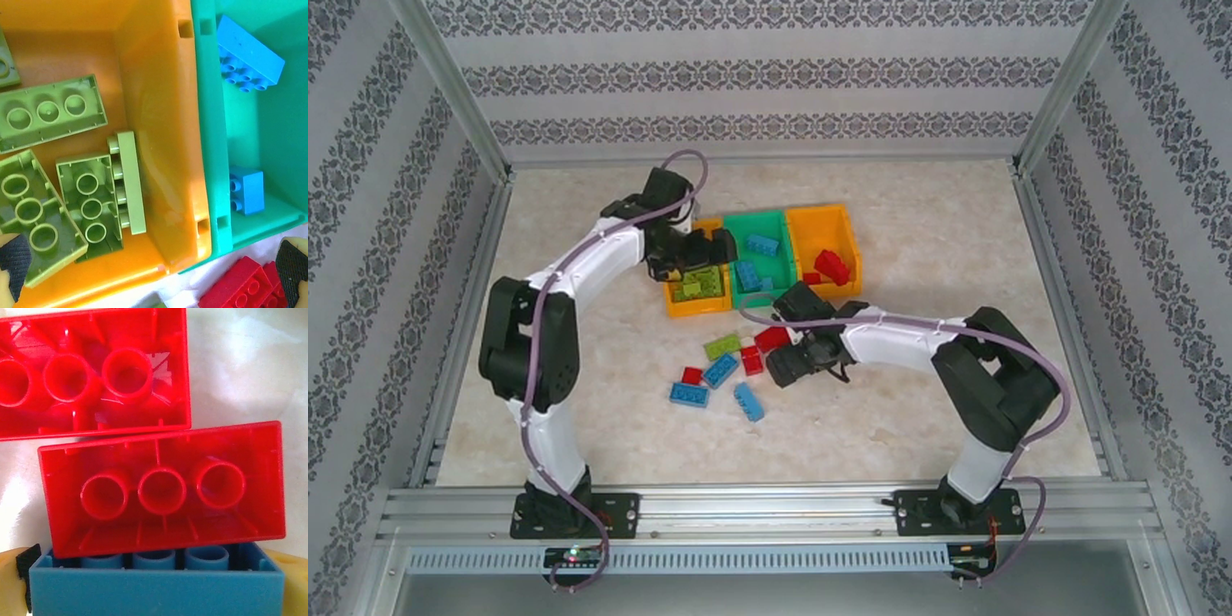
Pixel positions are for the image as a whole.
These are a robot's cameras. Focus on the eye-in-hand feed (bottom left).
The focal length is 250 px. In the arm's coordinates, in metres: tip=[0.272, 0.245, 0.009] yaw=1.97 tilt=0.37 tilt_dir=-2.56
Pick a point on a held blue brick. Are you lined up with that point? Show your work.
Held blue brick: at (155, 593)
Going straight down, the gripper lands at: (141, 560)
Offset right in the image ≈ 0.005 m
Offset up in the image ≈ 0.007 m, after correcting for the viewing angle (in raw pixels, the point is below the landing spot)
Image right, in the arm's axes = (cos(yaw), sin(yaw)) = (cos(1.97), sin(1.97)) = (-0.389, 0.921)
Image up, in the arm's axes = (-sin(yaw), cos(yaw)) = (-0.921, -0.389)
Move = offset right * image right + offset up * image up = 0.005 * (-0.389, 0.921) + 0.007 * (-0.921, -0.389) = (-0.008, 0.002) m
New position = tip + move = (0.272, 0.245) + (-0.008, 0.002) = (0.264, 0.247) m
Length of the move = sqrt((-0.008)^2 + 0.002^2) = 0.008 m
Lined up (within 0.02 m)? 0.008 < 0.02, so yes
